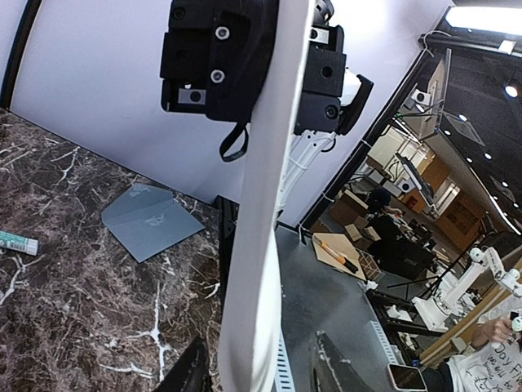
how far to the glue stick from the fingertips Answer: ~40.4 centimeters
